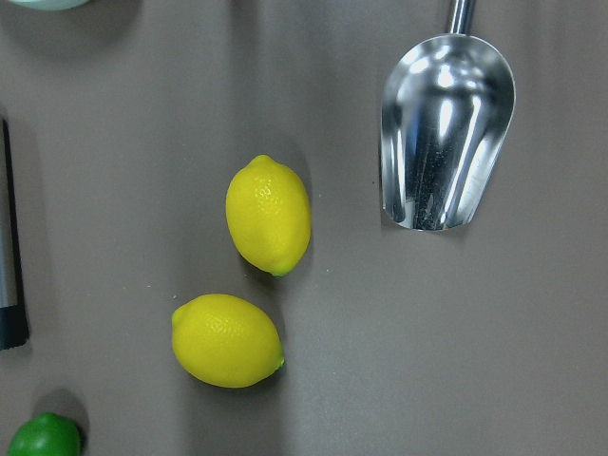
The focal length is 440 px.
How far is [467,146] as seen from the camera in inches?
13.19

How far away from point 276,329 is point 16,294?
23.0 centimetres

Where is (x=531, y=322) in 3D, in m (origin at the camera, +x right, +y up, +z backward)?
(0.188, -0.080, -0.364)

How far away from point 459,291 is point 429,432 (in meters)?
0.12

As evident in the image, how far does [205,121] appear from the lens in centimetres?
37.9

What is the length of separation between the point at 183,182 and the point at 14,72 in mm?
183

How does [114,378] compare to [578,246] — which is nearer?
[578,246]

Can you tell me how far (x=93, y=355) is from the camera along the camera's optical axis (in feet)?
1.27

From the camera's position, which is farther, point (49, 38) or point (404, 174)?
point (49, 38)

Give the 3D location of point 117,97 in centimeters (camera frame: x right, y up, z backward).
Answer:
(-16.4, 11.3, -38.4)

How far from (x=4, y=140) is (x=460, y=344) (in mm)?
436

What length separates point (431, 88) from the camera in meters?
0.33

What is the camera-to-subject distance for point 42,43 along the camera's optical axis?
38.8 centimetres

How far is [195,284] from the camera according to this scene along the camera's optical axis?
38.2 cm

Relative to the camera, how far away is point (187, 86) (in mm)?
380

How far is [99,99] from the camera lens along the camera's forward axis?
1.264ft

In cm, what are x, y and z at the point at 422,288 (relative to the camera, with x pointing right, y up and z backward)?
(9.8, -5.2, -36.9)

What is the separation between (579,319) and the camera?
36.2 cm

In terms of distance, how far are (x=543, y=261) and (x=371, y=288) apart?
143 mm

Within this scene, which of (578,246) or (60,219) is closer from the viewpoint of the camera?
(578,246)
